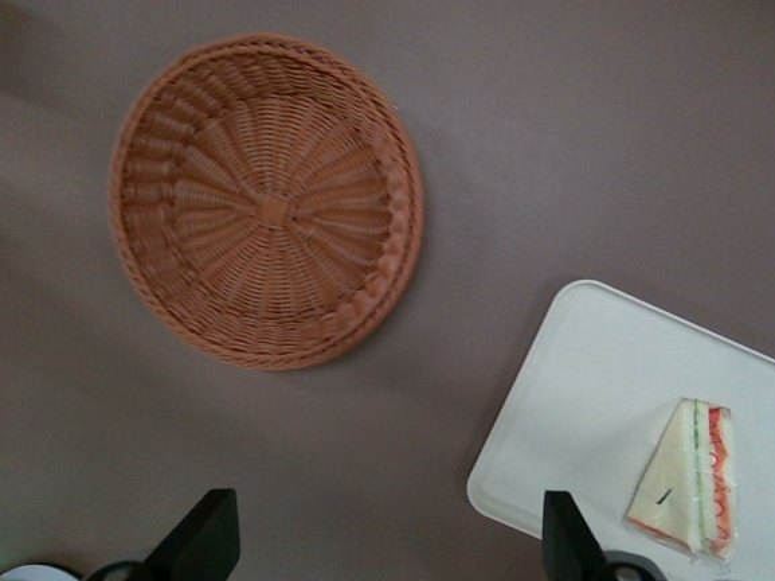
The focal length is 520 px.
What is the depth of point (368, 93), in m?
0.439
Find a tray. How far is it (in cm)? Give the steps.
Pixel: (610, 366)
Opposite edges: (642, 555), (735, 343)
Apparent span = sqrt((735 - 642)^2 + (555 - 343)^2) = 232 px
Physical span ≈ 23.9 cm
Depth = focal length * physical span / apparent span = 520 * 23.9 / 232 = 53.6 cm
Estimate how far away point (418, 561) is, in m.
0.568
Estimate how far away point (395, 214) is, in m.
0.484
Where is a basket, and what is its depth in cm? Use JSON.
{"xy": [266, 194], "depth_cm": 50.4}
